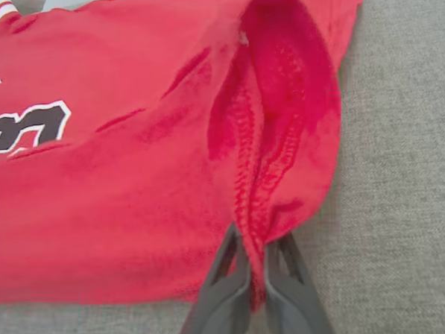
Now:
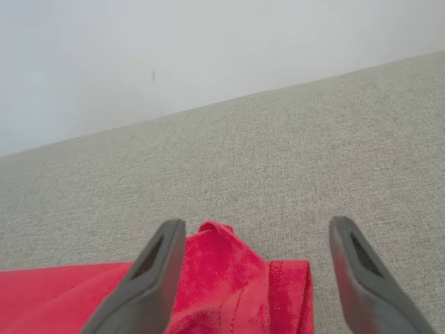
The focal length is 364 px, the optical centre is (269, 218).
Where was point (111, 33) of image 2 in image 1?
out of view
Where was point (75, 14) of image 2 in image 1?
out of view
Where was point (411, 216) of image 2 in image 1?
out of view
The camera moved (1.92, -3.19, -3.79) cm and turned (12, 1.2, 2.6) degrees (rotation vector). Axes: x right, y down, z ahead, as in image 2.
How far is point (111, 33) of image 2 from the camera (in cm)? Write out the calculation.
Same point in image 1: out of view, so can't triangulate
Depth by eye ~ 48.4 cm
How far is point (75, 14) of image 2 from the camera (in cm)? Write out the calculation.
Same point in image 1: out of view, so can't triangulate
Depth by eye ~ 47.0 cm
